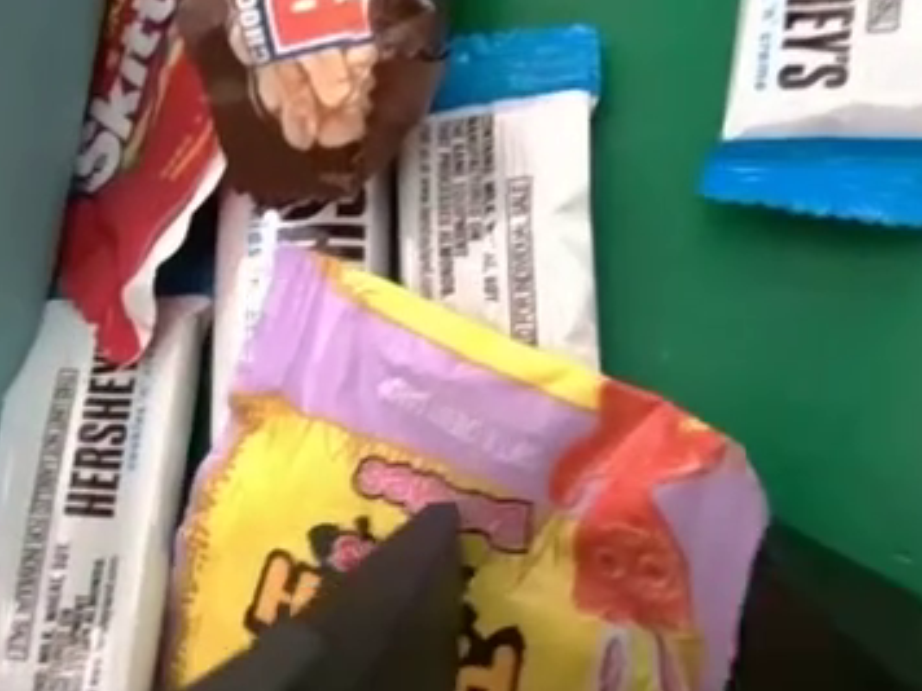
Ranking the objects by how close they appear to the image's bottom edge, closest first, does the brown bar @ (304, 40) rank above the yellow-and-purple candy pack @ (555, 593)? Format: JSON
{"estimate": "no"}
If a robot told to pick up whichever of the yellow-and-purple candy pack @ (555, 593) or the brown bar @ (304, 40) is on the right grabbed the wrong one, which did it grab? Format: JSON
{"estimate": "the brown bar"}
If a finger tracing straight across the picture must touch the brown bar @ (304, 40) before the yellow-and-purple candy pack @ (555, 593), does it start from the right or left? Format: JSON
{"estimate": "left"}
